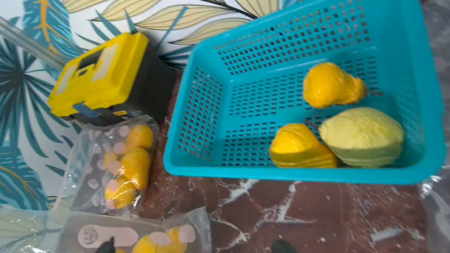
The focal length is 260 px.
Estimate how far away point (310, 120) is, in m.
0.418
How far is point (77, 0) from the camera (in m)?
0.616
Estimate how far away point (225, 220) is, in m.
0.436
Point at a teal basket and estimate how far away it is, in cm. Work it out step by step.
Pixel: (358, 28)
Endpoints: (183, 75), (437, 78)
Apparent size = √((437 - 183)² + (78 - 75)²) = 254 px
Actual size ≈ 36.5 cm
Depth = focal length · actual size / apparent size = 260 · 36.5 / 254 = 37.4 cm
